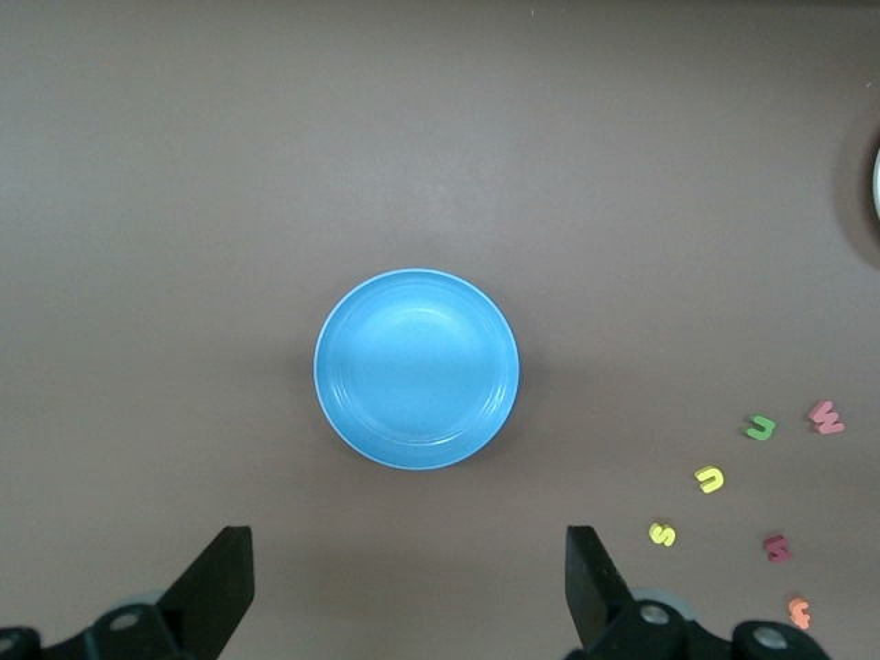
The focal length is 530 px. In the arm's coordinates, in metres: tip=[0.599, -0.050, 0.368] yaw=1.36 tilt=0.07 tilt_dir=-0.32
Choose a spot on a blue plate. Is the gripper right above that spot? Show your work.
Blue plate: at (417, 360)
Going straight down, the gripper lands at: (436, 340)
Gap right in the image ~ -0.020 m
Gap up in the image ~ -0.021 m
Image right, in the arm's axes = (cos(yaw), sin(yaw)) = (cos(1.36), sin(1.36)) = (0.209, 0.978)
Image up, in the arm's axes = (-sin(yaw), cos(yaw)) = (-0.978, 0.209)
Move = gap right * image right + gap up * image up = -0.020 * (0.209, 0.978) + (-0.021) * (-0.978, 0.209) = (0.016, -0.024) m
New position = tip + move = (0.599, -0.050) + (0.016, -0.024) = (0.615, -0.074) m
Distance to move = sqrt(0.016**2 + (-0.024)**2) = 0.029 m
Lined up (within 0.02 m)? 0.029 >= 0.02, so no
